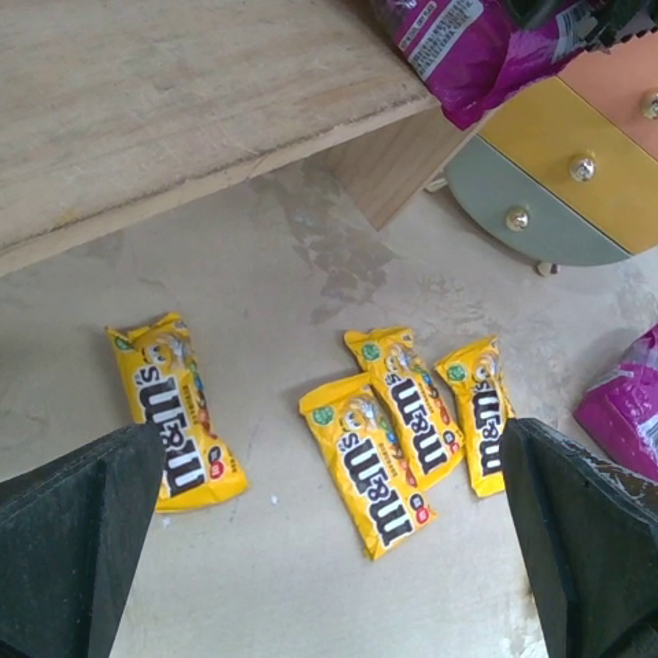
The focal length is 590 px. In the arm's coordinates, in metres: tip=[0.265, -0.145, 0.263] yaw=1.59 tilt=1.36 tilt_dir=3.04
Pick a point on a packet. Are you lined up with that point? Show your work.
Packet: pixel (203, 480)
Going straight down, the gripper lands at: (151, 558)
Gap right in the image ≈ 0.021 m
Gap up in the image ≈ 0.045 m
Image right, in the arm's axes = (cos(yaw), sin(yaw)) = (cos(1.59), sin(1.59)) = (-0.019, 1.000)
Image up, in the arm's axes = (-sin(yaw), cos(yaw)) = (-1.000, -0.019)
Move = gap right × image right + gap up × image up = 0.021 × (-0.019, 1.000) + 0.045 × (-1.000, -0.019) = (-0.045, 0.020) m
New position = tip + move = (0.265, -0.145) + (-0.045, 0.020) = (0.220, -0.125) m
Length of the move = √((-0.045)² + 0.020²) = 0.049 m
Lined up (within 0.02 m)? 0.049 ≥ 0.02, so no
